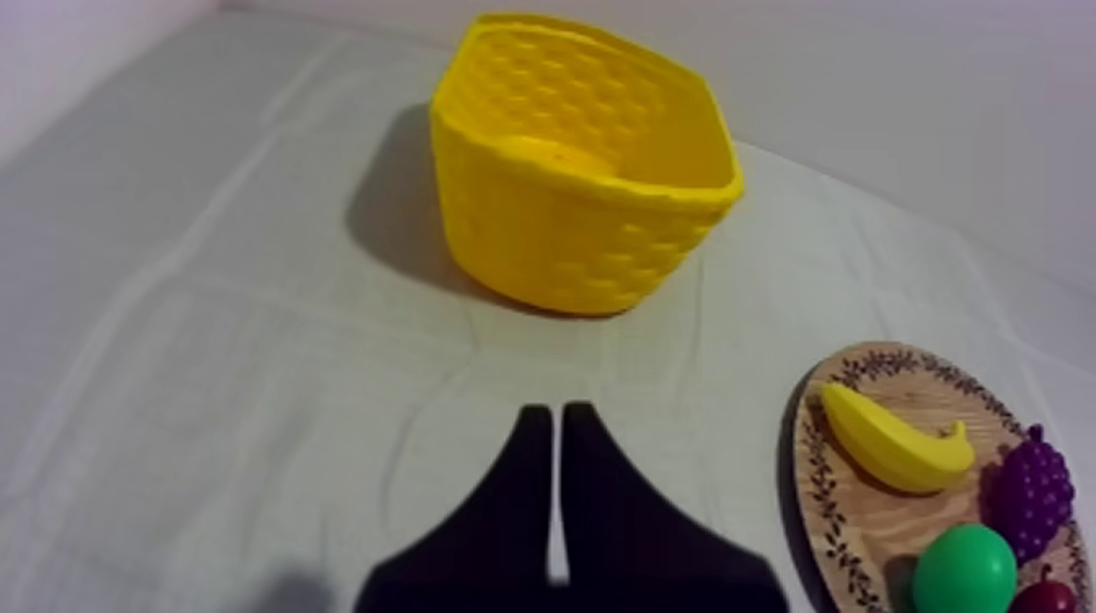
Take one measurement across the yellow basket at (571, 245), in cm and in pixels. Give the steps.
Real span ≈ 17.2 cm
Edge pixels: (429, 110), (710, 230)
Apparent span = sqrt((710 - 429)^2 + (230 - 110)^2) = 306 px
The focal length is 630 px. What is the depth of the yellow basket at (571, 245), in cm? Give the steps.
Depth = focal length * real span / apparent span = 630 * 17.2 / 306 = 35.4 cm
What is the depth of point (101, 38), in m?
0.429
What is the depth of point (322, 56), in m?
0.580
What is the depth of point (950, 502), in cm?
37.8
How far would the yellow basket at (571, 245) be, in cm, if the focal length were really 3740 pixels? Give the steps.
Depth = focal length * real span / apparent span = 3740 * 17.2 / 306 = 210.2 cm
